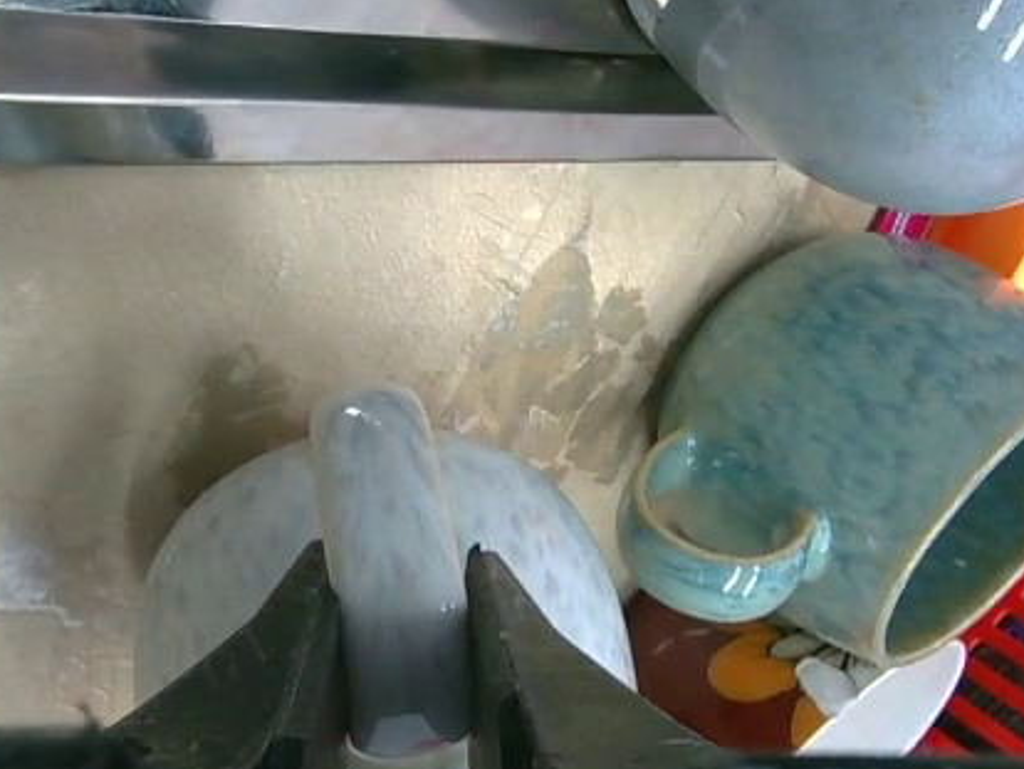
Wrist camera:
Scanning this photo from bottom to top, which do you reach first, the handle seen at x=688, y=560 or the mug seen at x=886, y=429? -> the handle
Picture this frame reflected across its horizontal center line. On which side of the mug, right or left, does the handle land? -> left
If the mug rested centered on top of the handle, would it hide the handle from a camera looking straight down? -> yes
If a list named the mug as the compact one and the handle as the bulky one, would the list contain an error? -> yes
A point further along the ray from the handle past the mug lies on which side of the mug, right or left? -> right
